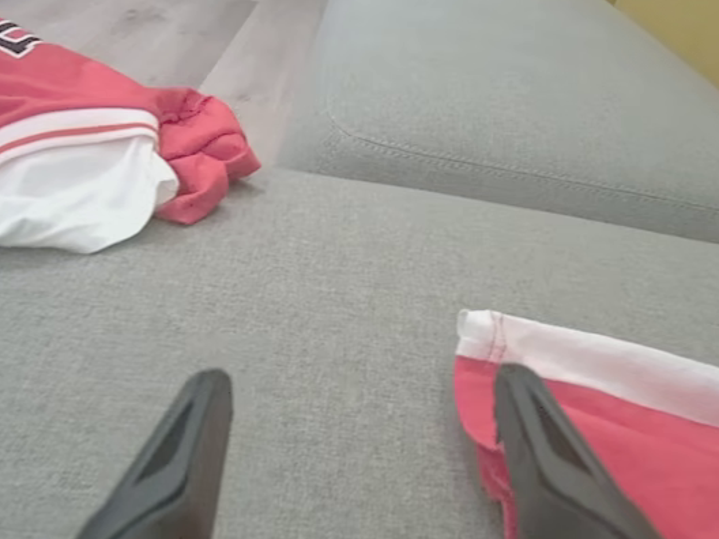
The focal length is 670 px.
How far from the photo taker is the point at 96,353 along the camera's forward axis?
24.2 cm

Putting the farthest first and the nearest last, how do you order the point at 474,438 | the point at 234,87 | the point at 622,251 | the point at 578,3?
the point at 234,87
the point at 578,3
the point at 622,251
the point at 474,438

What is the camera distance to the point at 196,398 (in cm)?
9.4

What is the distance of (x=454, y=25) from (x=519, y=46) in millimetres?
93

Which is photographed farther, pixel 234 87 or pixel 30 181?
pixel 234 87

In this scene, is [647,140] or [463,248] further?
[647,140]

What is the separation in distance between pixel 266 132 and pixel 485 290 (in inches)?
44.92

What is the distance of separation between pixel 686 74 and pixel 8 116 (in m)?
0.871

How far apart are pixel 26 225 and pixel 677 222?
526 mm

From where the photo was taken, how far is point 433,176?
579mm

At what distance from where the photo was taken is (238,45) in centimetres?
185.5

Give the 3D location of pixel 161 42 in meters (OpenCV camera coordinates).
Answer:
(-0.507, -0.578, 1.753)

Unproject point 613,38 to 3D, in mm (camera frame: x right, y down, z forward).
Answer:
(359, -326, 967)

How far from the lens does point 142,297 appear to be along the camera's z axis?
0.274 m

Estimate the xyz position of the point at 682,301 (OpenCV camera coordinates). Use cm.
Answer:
(16.7, 1.7, 34.3)

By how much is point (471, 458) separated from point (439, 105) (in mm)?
450

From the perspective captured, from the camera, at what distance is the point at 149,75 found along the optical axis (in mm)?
1546

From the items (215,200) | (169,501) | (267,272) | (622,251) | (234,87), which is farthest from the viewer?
(234,87)

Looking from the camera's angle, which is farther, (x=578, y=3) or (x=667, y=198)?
(x=578, y=3)

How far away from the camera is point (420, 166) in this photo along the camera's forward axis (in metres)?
0.579

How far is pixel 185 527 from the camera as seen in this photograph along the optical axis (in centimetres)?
7.6

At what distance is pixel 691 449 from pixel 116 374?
0.200m

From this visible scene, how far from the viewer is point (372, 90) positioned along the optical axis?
2.102ft
